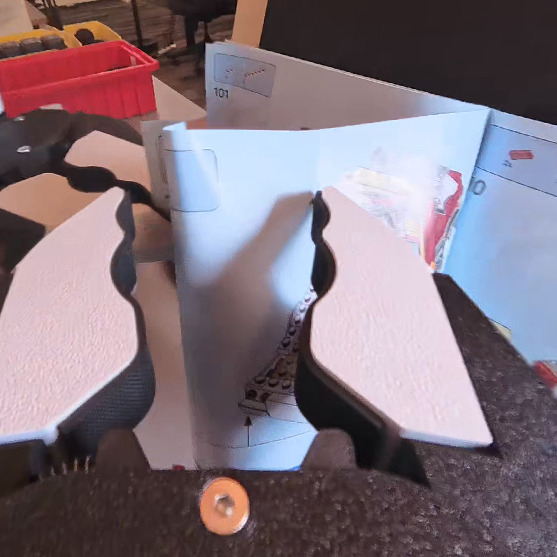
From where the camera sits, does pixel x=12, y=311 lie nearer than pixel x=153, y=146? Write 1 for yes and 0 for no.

1

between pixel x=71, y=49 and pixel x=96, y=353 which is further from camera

Pixel x=71, y=49.

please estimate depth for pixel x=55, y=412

0.063 m.

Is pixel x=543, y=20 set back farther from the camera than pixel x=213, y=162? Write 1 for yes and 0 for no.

1

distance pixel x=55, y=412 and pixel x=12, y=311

0.026 m.

